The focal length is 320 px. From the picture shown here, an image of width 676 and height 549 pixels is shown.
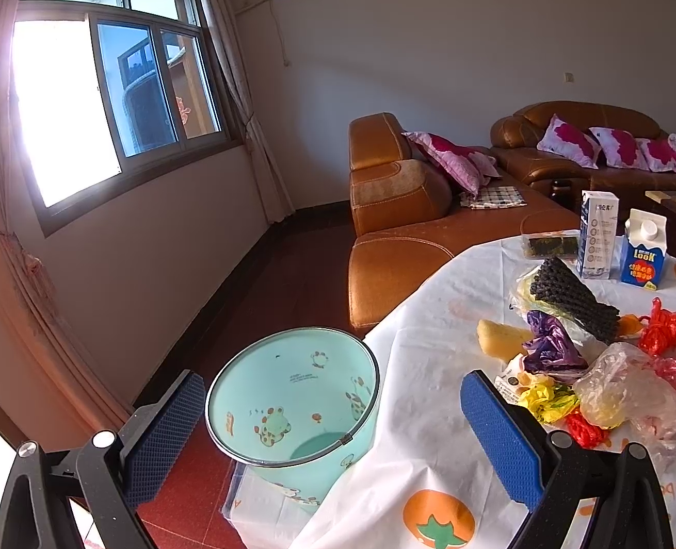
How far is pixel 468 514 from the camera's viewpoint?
168mm

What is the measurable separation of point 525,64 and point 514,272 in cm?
281.7

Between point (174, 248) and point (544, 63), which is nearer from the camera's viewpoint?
point (174, 248)

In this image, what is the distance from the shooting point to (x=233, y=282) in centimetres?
198.1

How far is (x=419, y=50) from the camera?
2.131 m

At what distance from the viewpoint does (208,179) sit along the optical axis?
1846 mm

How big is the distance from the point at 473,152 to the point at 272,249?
1.671 m

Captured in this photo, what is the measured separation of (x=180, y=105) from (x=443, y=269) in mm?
2083

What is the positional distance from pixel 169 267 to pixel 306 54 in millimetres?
2085

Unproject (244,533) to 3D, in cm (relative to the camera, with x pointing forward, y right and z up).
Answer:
(38.1, -15.4, -42.9)

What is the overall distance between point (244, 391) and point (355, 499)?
0.832 feet

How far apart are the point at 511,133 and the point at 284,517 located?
2.681 metres

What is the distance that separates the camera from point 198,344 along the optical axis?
5.028 feet

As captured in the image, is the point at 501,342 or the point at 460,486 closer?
the point at 460,486

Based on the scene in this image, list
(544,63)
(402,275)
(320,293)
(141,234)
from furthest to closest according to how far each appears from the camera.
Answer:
(544,63), (320,293), (141,234), (402,275)

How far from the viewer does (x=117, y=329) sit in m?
1.048

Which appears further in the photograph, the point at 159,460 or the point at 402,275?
the point at 402,275

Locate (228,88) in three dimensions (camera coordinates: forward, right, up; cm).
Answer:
(209.0, -85.0, 146.6)

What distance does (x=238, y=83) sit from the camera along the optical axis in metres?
2.079

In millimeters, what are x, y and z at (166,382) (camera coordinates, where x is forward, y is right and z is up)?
(1239, -780, -488)

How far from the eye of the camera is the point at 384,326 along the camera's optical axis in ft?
1.800

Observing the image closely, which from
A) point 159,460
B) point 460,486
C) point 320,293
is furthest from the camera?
point 320,293

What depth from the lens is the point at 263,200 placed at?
2.578 metres
